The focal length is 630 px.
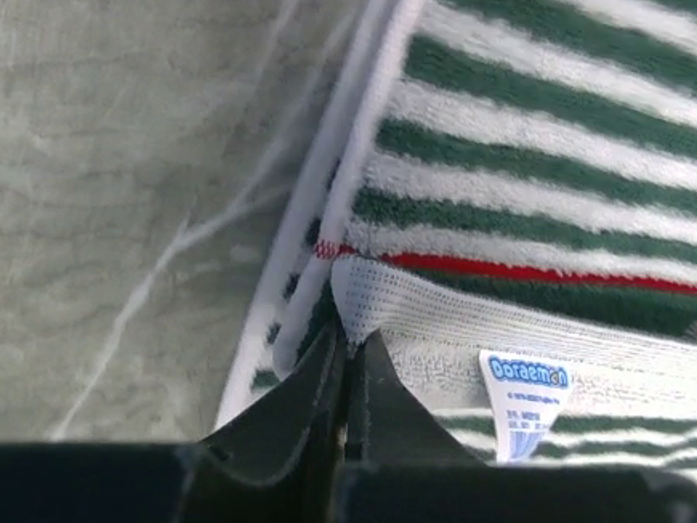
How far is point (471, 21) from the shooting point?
0.138 meters

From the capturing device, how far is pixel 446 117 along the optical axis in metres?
0.150

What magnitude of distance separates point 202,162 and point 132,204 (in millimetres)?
18

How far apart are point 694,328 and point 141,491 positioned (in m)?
0.258

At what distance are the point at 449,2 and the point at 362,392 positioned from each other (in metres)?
0.085

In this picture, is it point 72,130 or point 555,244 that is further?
point 555,244

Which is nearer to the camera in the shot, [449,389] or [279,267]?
[279,267]

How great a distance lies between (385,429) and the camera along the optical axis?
8.6cm

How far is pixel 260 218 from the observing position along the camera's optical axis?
0.151 metres

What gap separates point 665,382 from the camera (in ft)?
0.819

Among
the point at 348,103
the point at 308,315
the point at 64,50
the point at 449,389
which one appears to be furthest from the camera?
the point at 449,389

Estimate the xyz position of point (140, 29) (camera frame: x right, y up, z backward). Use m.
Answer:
(-0.039, 0.043, -0.119)

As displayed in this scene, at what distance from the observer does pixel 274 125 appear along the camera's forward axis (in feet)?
0.454

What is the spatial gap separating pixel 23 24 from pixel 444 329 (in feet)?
0.396

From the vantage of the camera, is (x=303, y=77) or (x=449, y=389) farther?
(x=449, y=389)

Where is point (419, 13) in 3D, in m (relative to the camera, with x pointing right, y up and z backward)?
(0.015, 0.052, -0.132)

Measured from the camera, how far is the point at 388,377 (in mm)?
108

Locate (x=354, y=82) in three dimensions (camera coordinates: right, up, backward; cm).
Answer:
(0.2, 3.9, -13.8)

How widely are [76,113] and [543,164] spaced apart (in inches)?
4.59

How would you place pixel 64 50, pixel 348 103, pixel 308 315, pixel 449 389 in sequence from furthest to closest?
pixel 449 389 → pixel 308 315 → pixel 348 103 → pixel 64 50

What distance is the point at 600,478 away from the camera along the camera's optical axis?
32mm

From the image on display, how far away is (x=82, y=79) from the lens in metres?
0.121

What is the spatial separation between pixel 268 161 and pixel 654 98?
0.362ft
